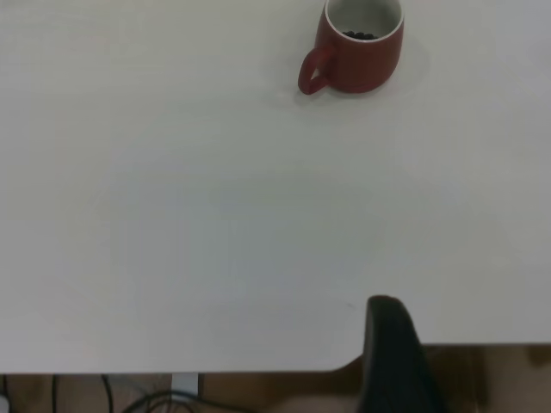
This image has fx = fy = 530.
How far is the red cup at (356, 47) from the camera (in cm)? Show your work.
Actual size ≈ 8.9 cm
Endpoints: (314, 47), (401, 47)
Apparent size = 401 - 314 = 87 px
Distance = focal length · actual size / apparent size = 530 · 8.9 / 87 = 54.2 cm
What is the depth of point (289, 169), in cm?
55.8
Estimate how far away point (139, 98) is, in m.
0.592
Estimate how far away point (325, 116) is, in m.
0.579
